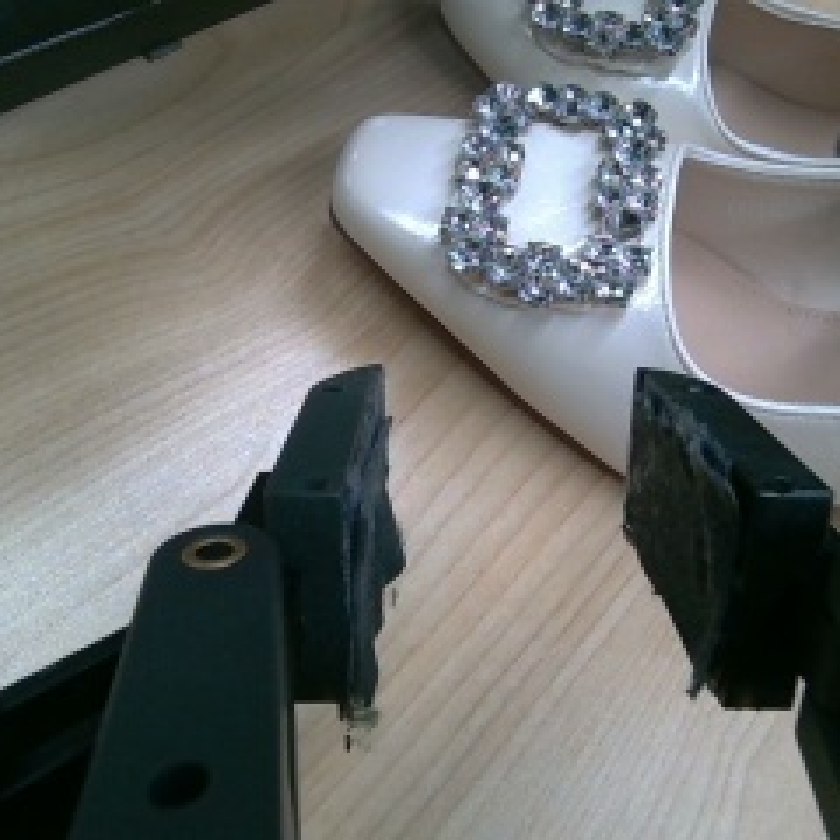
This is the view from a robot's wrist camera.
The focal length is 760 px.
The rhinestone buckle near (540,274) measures 40 mm across.
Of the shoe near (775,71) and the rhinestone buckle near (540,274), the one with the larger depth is the shoe.
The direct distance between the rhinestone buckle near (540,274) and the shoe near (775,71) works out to 161 mm.
